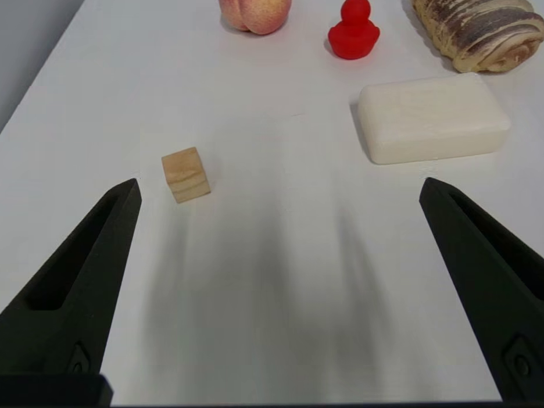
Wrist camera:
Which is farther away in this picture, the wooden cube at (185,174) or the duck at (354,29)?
I think the duck.
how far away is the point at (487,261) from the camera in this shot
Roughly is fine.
Depth: 3 in.
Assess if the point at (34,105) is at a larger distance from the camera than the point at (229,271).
Yes
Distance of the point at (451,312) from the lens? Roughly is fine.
I'd say 8 in.
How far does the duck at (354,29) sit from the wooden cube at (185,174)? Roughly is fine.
It's about 8 in.
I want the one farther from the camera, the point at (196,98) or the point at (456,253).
Looks like the point at (196,98).
